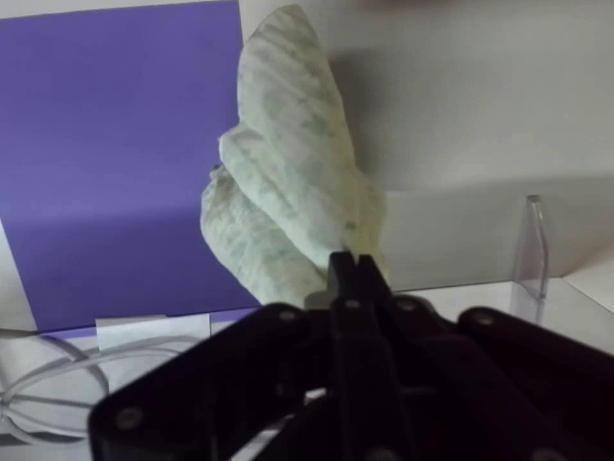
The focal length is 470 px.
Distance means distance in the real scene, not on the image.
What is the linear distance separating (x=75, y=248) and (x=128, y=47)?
20.6 centimetres

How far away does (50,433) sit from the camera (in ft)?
1.804

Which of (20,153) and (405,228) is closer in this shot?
(20,153)

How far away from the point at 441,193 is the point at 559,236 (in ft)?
0.487

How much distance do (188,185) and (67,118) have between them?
4.95 inches

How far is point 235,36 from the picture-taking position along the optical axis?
0.412 meters

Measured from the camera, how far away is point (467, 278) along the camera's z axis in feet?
1.779

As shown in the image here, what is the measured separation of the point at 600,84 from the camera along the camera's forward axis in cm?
47.6

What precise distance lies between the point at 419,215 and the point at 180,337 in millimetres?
293

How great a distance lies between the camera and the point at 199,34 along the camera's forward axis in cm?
40.7

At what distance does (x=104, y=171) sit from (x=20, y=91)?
9.9 cm

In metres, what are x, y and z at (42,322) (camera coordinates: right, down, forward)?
(-0.289, 0.100, 0.491)

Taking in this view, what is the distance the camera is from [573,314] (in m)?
0.527

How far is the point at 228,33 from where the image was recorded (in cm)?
41.0

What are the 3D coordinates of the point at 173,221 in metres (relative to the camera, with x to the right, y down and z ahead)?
(-0.136, -0.009, 0.469)

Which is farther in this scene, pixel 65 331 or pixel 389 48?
pixel 65 331

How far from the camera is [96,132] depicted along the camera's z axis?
426 millimetres

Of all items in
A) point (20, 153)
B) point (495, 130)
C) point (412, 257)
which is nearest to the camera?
point (20, 153)

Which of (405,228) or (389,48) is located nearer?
(389,48)

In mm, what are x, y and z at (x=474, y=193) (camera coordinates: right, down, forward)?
(172, -38, 503)

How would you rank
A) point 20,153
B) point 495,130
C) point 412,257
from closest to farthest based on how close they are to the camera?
1. point 20,153
2. point 495,130
3. point 412,257

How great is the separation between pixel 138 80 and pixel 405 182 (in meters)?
0.276

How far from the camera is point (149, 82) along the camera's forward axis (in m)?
0.416
